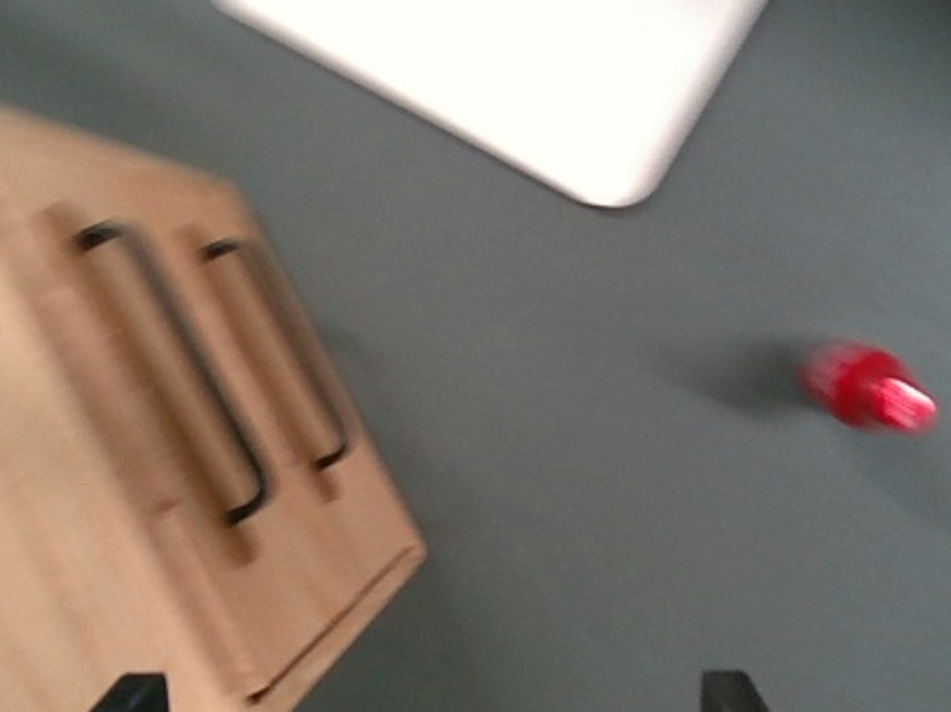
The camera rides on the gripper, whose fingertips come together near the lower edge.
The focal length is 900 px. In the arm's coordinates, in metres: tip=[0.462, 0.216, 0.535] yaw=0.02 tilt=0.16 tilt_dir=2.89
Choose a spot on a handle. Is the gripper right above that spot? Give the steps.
Handle: pixel (94, 236)
Going straight down, the gripper lands at: (587, 386)
Gap right in the image: about -0.244 m
Gap up in the image: about 0.104 m
Image right, in the arm's axes = (cos(yaw), sin(yaw)) = (cos(0.02), sin(0.02)) = (1.000, 0.020)
Image up, in the arm's axes = (-sin(yaw), cos(yaw)) = (-0.020, 1.000)
Move = gap right * image right + gap up * image up = -0.244 * (1.000, 0.020) + 0.104 * (-0.020, 1.000) = (-0.246, 0.099) m
Target = tip + move = (0.462, 0.216) + (-0.246, 0.099) = (0.216, 0.315) m
Length of the move = sqrt((-0.246)^2 + 0.099^2) = 0.265 m
Lined up (within 0.02 m)? 0.265 >= 0.02, so no
